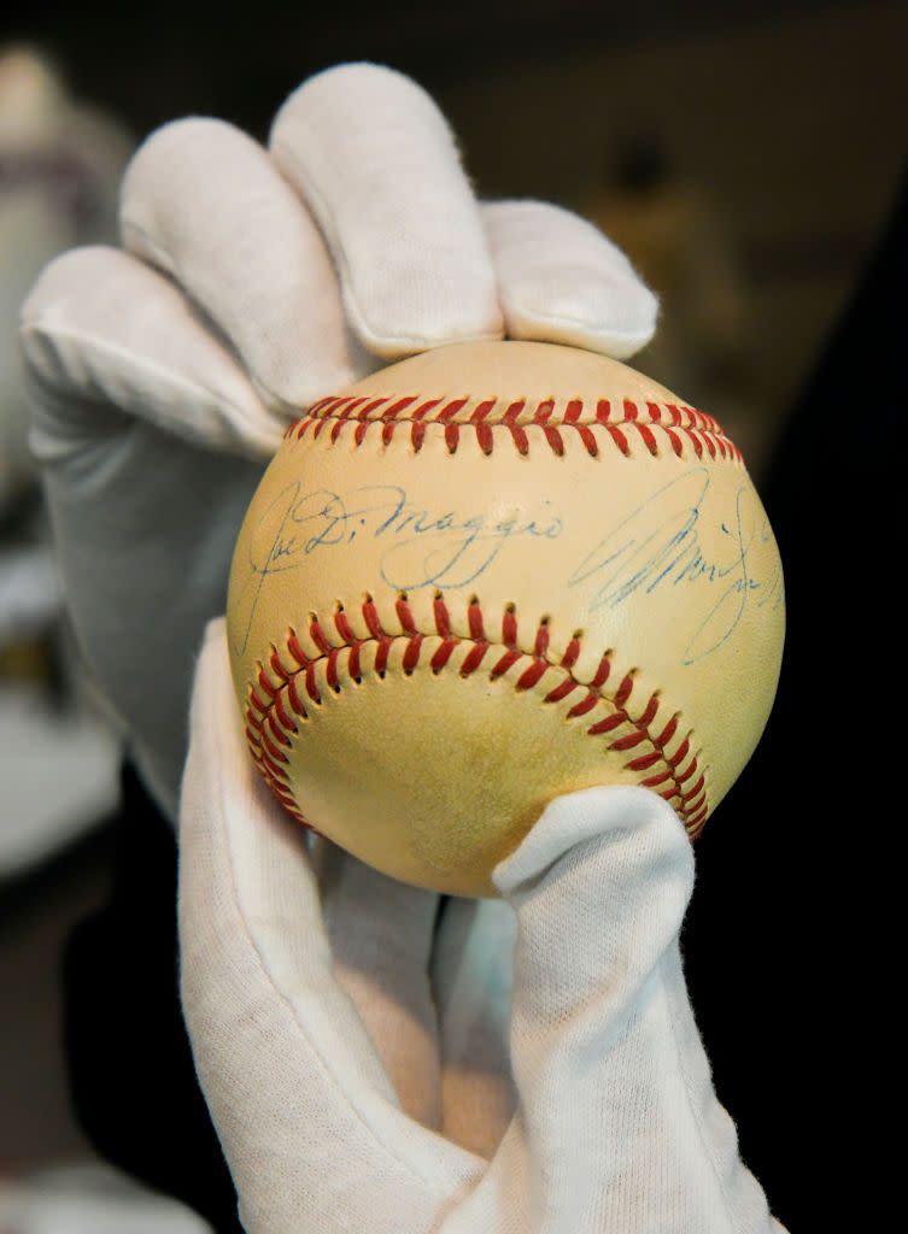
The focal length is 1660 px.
The baseball at pixel (499, 604) is approximately 69 millimeters in width.
The distance from the camera to the white glove at pixel (262, 348) is 247 millimeters.
The baseball at pixel (499, 604) and the white glove at pixel (262, 348) sit about 69 millimeters from each other.
From the viewpoint of this photo, the baseball at pixel (499, 604) is 201 millimeters away.
